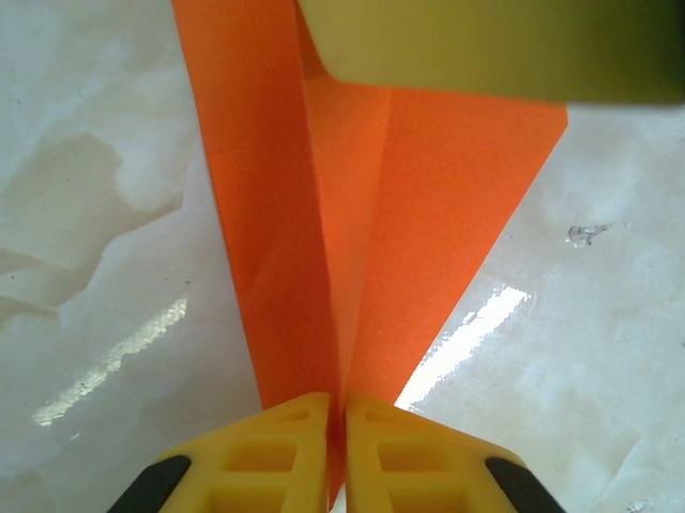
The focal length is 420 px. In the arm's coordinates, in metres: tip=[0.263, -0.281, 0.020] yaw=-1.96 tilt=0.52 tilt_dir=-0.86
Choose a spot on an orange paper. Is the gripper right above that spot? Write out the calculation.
Orange paper: at (367, 200)
Going straight down, the gripper lands at: (330, 402)
Gap right in the picture ≈ 0.007 m
Gap up in the picture ≈ 0.048 m
Picture right, in the arm's axes = (cos(yaw), sin(yaw)) = (cos(-1.96), sin(-1.96)) = (-0.379, -0.925)
Picture up, in the arm's axes = (-sin(yaw), cos(yaw)) = (0.925, -0.379)
Move = gap right × picture right + gap up × picture up = 0.007 × (-0.379, -0.925) + 0.048 × (0.925, -0.379) = (0.042, -0.025) m
Target = tip + move = (0.263, -0.281) + (0.042, -0.025) = (0.305, -0.306) m
Distance to move = √(0.042² + (-0.025)²) = 0.049 m
Lined up (within 0.02 m)? 0.049 ≥ 0.02, so no
